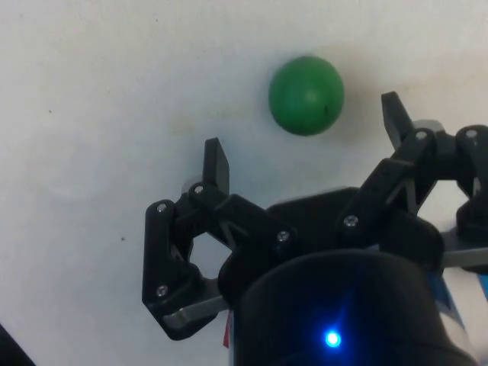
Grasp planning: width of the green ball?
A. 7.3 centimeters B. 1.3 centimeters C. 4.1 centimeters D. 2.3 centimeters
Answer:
C
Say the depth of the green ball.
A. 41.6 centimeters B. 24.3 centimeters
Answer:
B
